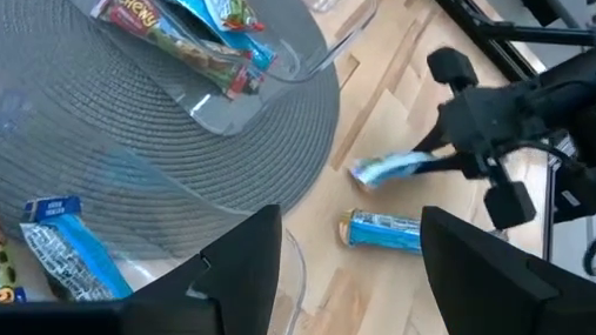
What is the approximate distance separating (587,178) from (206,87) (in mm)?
304

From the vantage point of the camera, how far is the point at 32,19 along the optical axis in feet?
0.911

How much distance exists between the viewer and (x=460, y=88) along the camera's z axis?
371mm

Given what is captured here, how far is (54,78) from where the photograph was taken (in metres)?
0.271

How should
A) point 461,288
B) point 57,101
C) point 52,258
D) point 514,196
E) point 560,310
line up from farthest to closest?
1. point 514,196
2. point 57,101
3. point 52,258
4. point 461,288
5. point 560,310

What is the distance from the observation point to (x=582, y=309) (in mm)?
50

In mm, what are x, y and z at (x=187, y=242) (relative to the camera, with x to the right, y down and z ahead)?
(-79, 54, 278)

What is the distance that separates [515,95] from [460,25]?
37.3 cm

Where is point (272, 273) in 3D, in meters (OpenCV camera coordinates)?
(-0.006, 0.025, 0.092)

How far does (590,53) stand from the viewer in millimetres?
291

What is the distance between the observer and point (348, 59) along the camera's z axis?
44.6 centimetres

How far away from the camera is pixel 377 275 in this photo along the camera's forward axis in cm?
35.3

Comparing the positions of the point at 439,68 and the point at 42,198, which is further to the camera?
the point at 439,68

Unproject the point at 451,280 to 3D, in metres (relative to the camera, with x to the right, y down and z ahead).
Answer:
(0.035, 0.026, 0.085)

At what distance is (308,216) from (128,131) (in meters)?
0.160

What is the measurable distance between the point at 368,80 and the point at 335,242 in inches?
8.26

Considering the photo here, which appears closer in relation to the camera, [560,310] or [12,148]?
[560,310]

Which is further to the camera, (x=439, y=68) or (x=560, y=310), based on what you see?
(x=439, y=68)

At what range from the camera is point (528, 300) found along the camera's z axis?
0.059m

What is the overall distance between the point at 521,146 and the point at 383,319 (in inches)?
7.65

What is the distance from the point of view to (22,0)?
0.279 metres

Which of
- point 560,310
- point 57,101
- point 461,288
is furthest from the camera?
point 57,101

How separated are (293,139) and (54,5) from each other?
0.215m
